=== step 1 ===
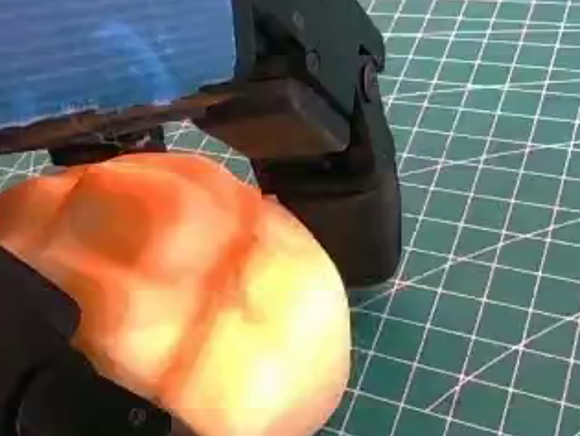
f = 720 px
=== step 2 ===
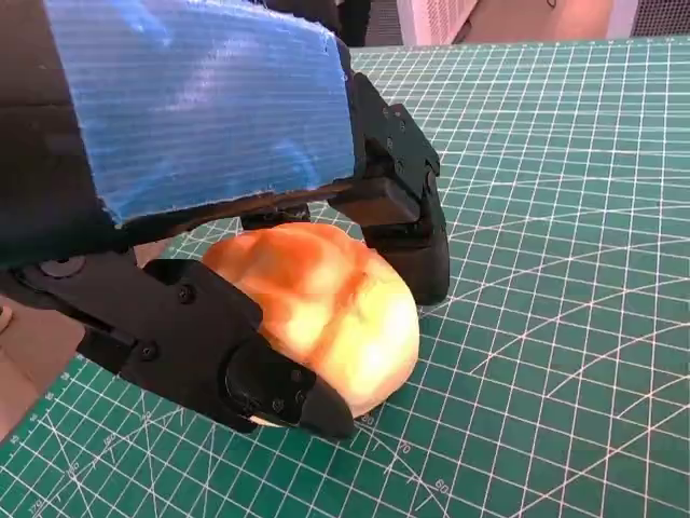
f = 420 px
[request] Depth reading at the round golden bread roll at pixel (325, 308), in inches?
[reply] The camera is separated from the round golden bread roll at pixel (325, 308) by 4.6 inches.
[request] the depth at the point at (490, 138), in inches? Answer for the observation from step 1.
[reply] The point at (490, 138) lies at roughly 7.5 inches from the camera.
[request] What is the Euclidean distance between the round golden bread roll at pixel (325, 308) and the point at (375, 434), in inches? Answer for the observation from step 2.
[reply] The 3D distance between the round golden bread roll at pixel (325, 308) and the point at (375, 434) comes to 2.1 inches.
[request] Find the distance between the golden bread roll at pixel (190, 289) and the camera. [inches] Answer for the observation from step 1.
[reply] Along the camera's viewing axis, the golden bread roll at pixel (190, 289) is 4.6 inches out.
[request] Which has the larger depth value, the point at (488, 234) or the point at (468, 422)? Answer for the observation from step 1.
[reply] Of the point at (488, 234) and the point at (468, 422), the one sitting further away is the point at (488, 234).
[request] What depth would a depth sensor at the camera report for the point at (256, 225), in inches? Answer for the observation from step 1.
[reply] The depth at the point at (256, 225) is 4.8 inches.
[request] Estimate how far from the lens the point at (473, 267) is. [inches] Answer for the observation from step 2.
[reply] Relative to the camera, the point at (473, 267) sits at a depth of 6.8 inches.
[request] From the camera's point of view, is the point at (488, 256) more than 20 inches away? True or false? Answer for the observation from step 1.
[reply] false
